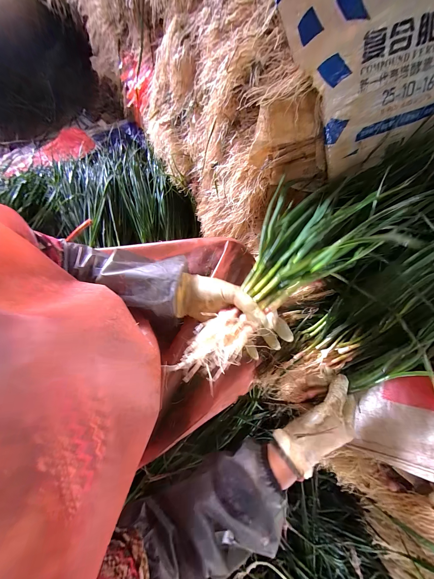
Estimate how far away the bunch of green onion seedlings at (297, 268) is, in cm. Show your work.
Edges: (168, 370), (405, 199)
Actual size ≈ 42.3 cm
Size in the image = √((405 − 168)² + (370 − 199)²) = 292 px
Focal length ≈ 220 px
Depth = focal length × actual size ÷ size in the image = 220 × 42.3 ÷ 292 = 31.9 cm
